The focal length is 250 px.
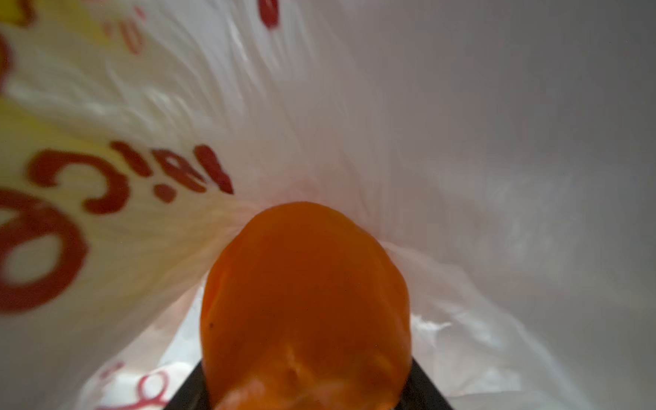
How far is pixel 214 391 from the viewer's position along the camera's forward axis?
0.06 meters

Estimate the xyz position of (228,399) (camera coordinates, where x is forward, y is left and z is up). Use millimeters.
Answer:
(62, 26, -46)

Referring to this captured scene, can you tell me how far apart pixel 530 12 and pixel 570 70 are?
29 mm

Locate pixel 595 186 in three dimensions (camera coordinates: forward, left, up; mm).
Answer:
(113, -110, 7)

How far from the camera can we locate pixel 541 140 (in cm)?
12.1

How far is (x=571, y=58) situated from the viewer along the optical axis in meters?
0.11

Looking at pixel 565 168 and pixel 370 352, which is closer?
pixel 370 352

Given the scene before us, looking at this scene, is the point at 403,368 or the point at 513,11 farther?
the point at 513,11

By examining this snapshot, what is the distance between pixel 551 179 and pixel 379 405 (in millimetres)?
119

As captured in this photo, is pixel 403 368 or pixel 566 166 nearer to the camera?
pixel 403 368

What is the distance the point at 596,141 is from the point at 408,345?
0.11m

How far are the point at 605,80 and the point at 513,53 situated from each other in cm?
3.4

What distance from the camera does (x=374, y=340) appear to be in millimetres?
68

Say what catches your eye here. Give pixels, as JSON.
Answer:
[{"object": "oranges", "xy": [307, 314]}]

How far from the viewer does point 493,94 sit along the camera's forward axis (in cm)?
13.0

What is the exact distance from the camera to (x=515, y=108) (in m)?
0.12

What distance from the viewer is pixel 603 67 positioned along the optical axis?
0.10m

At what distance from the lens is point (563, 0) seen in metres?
0.11
